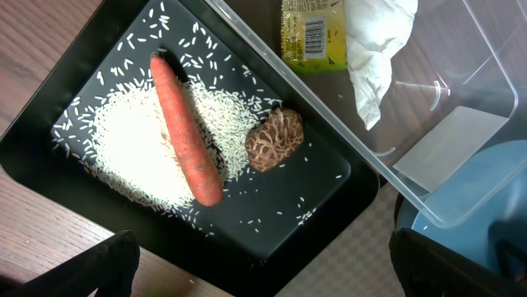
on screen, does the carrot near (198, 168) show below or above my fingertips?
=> Above.
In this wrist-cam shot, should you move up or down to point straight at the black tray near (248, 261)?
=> down
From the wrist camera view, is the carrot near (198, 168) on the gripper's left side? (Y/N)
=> Y.
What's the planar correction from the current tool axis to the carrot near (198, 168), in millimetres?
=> left by 56, then down by 44
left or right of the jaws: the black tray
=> left
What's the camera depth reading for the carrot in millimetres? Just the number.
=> 229
